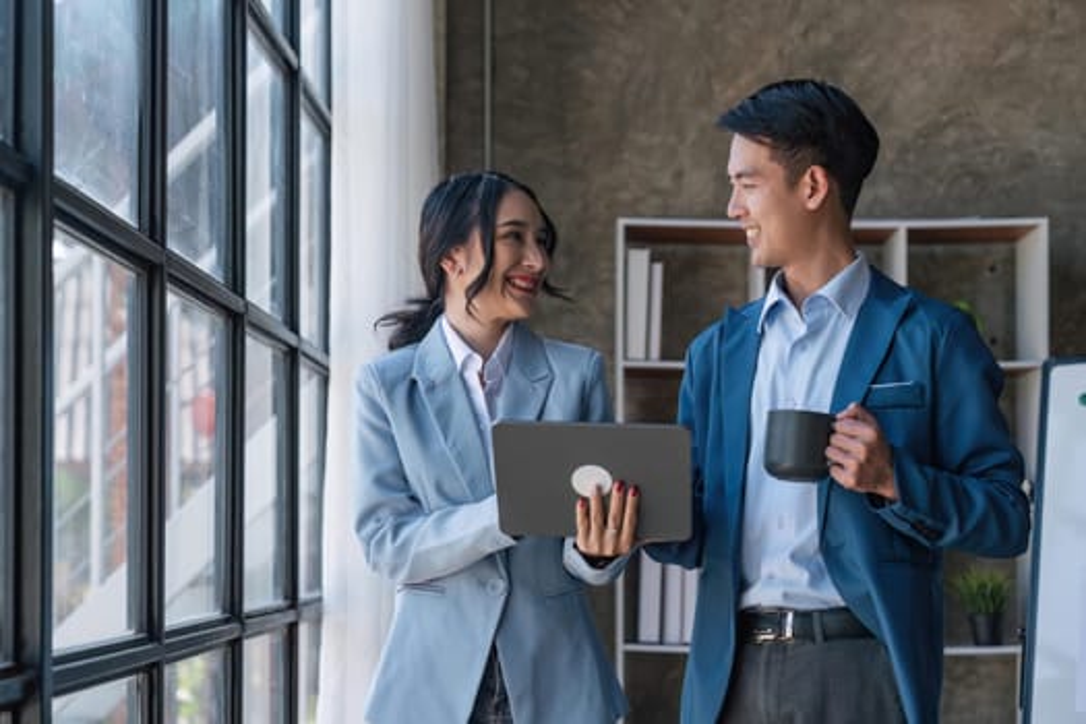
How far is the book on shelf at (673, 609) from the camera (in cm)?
465.2
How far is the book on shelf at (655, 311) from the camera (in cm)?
470.3
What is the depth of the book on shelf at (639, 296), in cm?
469.1
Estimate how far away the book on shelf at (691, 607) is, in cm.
465.6
